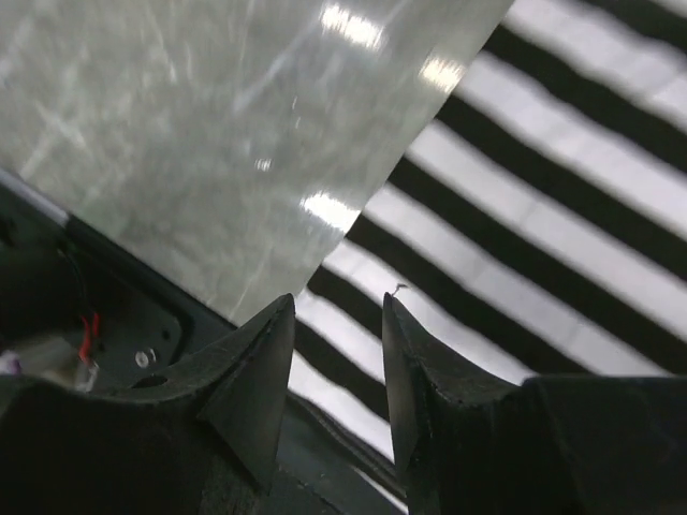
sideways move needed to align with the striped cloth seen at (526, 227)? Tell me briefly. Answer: Best guess: 9.3cm right.
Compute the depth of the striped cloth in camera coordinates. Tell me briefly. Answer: Roughly 21.2cm.
